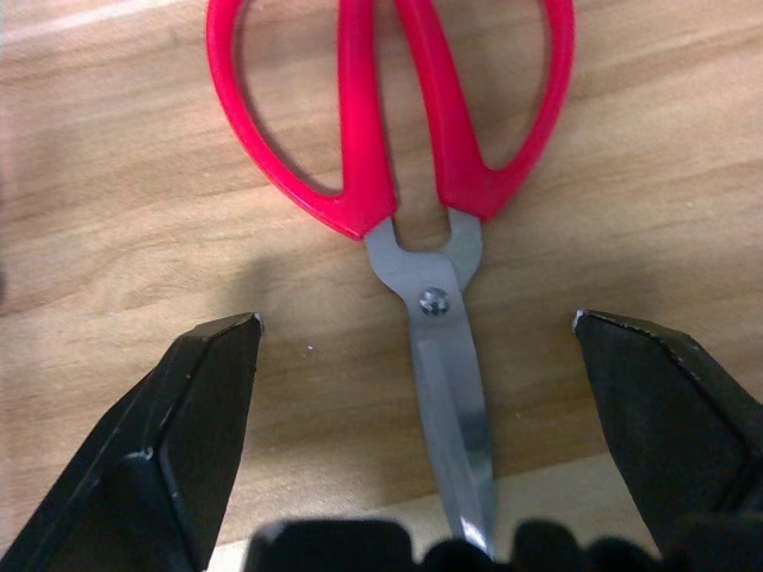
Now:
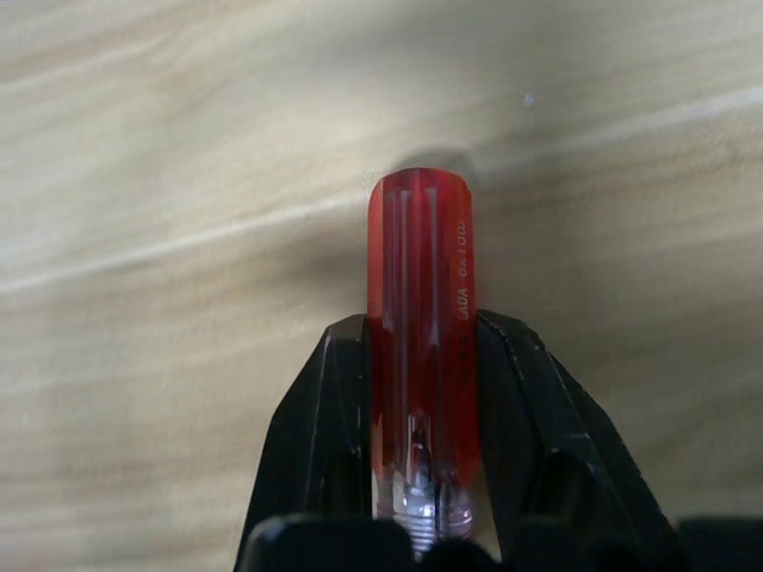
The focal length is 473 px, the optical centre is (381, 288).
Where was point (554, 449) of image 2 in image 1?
on the gripper
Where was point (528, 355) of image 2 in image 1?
on the gripper
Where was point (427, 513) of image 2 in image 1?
out of view
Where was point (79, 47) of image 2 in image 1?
out of view
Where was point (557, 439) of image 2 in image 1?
on the gripper
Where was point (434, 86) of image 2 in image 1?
out of view
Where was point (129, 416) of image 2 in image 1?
out of view
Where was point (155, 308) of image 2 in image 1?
out of view
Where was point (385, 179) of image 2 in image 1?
out of view
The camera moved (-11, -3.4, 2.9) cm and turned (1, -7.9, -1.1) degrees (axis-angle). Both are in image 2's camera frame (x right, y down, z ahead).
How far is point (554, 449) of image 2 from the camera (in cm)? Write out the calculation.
Same point in image 1: it moves with the camera, so can't triangulate
Depth by eye ≈ 6.3 cm
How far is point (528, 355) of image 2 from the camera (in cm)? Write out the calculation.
Same point in image 1: it moves with the camera, so can't triangulate
Depth by eye ≈ 7.8 cm
